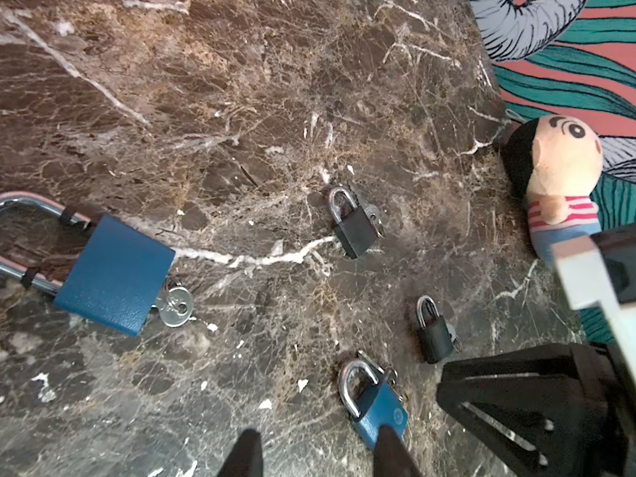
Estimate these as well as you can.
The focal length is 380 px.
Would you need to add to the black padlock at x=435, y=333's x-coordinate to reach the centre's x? No
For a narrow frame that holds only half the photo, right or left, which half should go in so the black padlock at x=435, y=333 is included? Right
